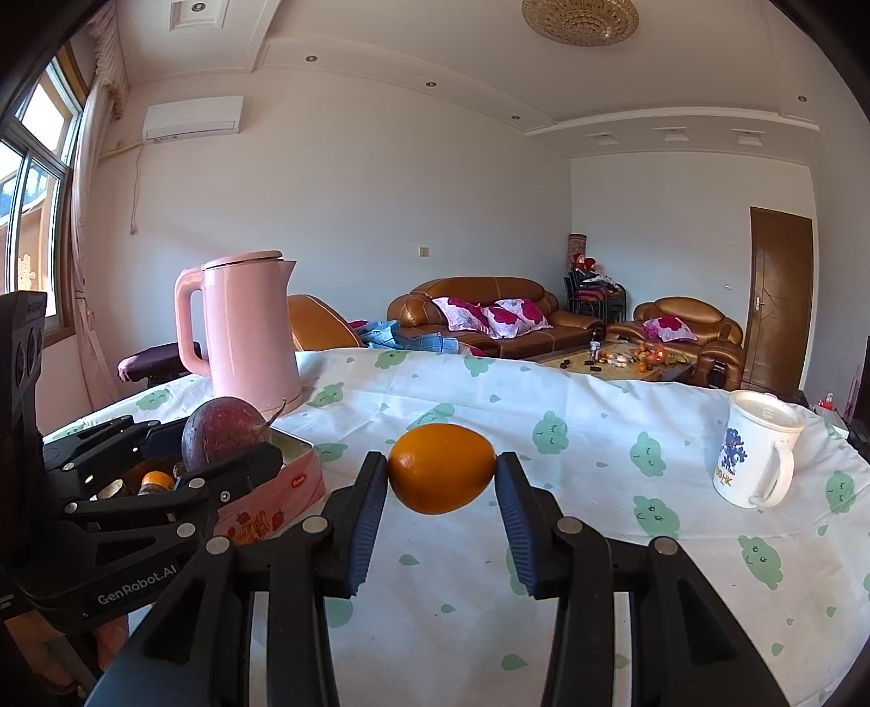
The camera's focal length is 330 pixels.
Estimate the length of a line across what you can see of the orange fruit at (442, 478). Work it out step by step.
Actual span ≈ 3.4 cm
Endpoints: (442, 423), (442, 514)
Span in pixels = 514 − 423 = 91 px
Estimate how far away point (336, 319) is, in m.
1.430
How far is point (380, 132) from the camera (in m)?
2.374
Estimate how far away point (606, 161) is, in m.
3.477
